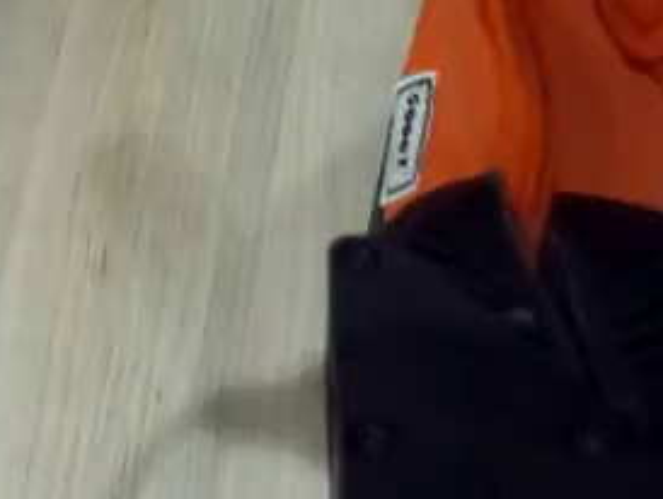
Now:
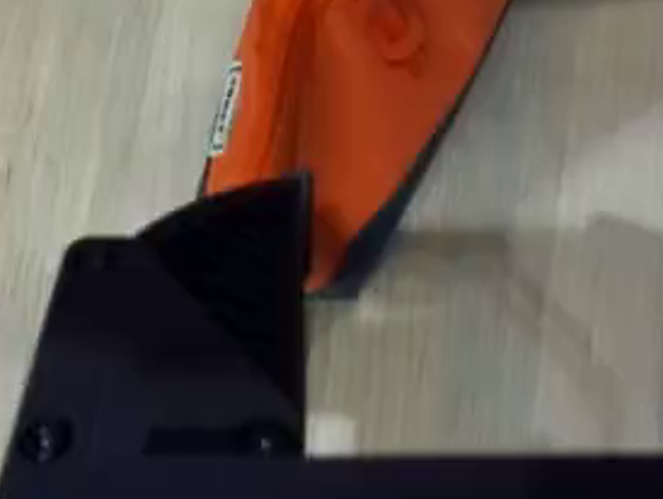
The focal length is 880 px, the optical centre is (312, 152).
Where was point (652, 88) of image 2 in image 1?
out of view
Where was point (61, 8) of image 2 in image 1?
[168, 53]
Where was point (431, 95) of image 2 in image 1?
out of view
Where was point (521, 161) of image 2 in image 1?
out of view
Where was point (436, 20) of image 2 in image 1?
out of view
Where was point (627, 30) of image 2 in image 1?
out of view
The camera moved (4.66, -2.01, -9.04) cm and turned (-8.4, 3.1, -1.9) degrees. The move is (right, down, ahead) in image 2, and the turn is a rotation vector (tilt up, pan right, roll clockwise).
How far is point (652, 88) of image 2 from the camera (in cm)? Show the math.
Same point in image 1: out of view, so can't triangulate
Estimated depth ≈ 36.6 cm
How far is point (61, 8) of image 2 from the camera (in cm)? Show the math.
Same point in image 1: (168, 53)
Lens distortion: small
With the camera's turn undone = (168, 53) rotated by (8.4, -3.1, 1.9) degrees = (119, -88)
Shift in y = -88 − 8 = -96 px
Pixels from centre = -88 − 152 = -240 px
Depth = (focal length × move down − pixels from centre × move ahead) ÷ shift = (880 × (-2.01) − (-240) × (-9.04)) ÷ (-96) = (-1768.8 − 2169.6) ÷ (-96) = -3938.4 ÷ (-96) = 41.0 cm
